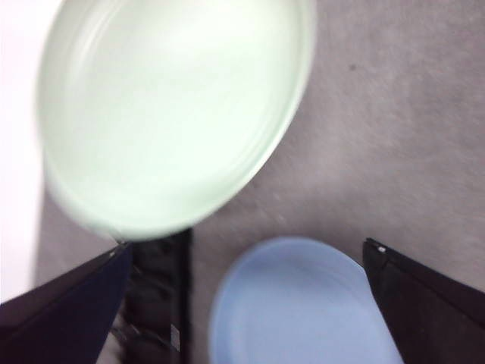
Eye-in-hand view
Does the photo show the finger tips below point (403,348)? No.
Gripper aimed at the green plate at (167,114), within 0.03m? No.
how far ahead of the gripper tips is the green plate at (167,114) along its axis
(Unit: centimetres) Approx. 13.0cm.
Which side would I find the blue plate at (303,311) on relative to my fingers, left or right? Right.
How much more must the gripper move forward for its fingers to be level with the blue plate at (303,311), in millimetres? Approx. 157mm.
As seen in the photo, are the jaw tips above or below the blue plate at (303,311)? Above.
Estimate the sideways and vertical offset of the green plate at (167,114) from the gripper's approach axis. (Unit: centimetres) Left 5.7cm; up 3.2cm.
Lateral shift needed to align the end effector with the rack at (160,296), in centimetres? Left 2.7cm.
